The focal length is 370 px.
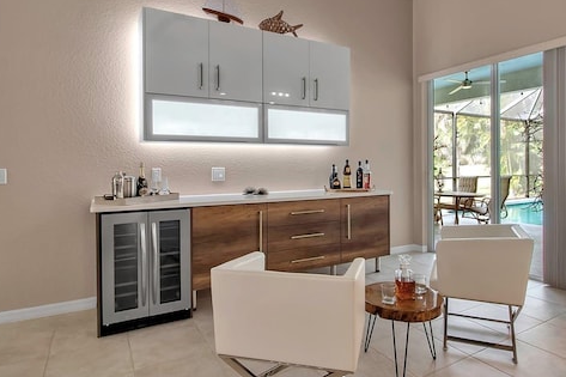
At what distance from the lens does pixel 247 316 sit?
5.24ft

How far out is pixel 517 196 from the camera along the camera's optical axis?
161 inches

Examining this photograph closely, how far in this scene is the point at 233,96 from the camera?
3455 mm

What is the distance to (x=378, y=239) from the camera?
402cm

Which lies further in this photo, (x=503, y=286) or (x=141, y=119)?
(x=141, y=119)

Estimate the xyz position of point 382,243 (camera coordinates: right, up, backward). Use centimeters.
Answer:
(109, -60, -405)

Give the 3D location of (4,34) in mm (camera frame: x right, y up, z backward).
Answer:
(-2137, 1194, -2984)

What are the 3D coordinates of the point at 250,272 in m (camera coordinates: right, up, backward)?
(-0.13, -0.34, -1.55)

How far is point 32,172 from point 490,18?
4771 mm

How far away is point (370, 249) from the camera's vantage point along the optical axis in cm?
397

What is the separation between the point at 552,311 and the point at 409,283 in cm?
173

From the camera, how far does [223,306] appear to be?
1617mm

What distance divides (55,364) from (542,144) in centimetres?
443

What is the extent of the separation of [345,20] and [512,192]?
111 inches

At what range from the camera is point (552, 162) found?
348 centimetres

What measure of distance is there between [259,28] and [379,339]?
313cm

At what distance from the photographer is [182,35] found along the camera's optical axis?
3.21 meters

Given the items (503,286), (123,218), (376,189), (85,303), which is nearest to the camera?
(503,286)

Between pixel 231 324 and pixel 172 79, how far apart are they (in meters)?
2.30

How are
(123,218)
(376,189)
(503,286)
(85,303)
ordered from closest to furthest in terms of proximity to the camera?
(503,286)
(123,218)
(85,303)
(376,189)

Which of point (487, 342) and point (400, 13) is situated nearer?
point (487, 342)

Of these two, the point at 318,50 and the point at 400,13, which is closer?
the point at 318,50

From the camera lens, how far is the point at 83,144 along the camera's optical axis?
326cm
